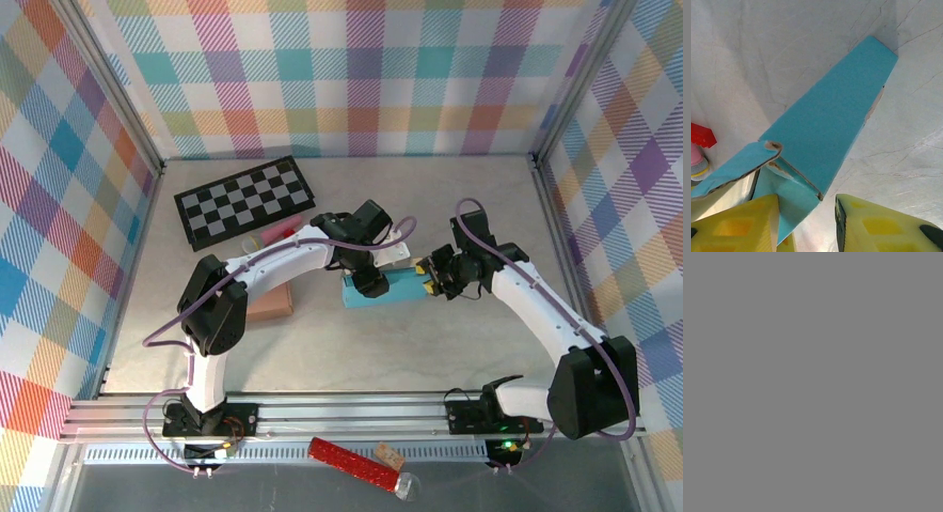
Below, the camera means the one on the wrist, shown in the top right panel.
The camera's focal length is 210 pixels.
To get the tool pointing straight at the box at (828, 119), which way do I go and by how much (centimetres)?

Right 1.0 centimeters and up 3.1 centimeters.

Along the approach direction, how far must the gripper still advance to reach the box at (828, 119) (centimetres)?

2.3 centimeters.

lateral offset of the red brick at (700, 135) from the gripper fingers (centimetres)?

Left 18.7 centimeters.

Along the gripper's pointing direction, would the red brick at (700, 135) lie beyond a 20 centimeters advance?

Yes.

